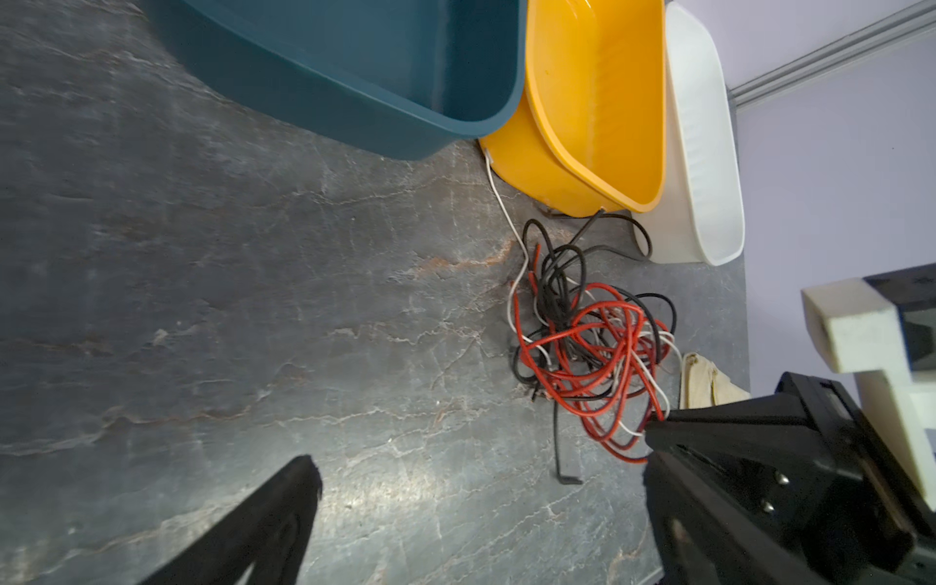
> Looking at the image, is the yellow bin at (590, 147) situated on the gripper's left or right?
right
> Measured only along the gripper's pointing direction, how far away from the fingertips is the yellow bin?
27.4 cm
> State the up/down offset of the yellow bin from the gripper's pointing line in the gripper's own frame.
5.8 cm up
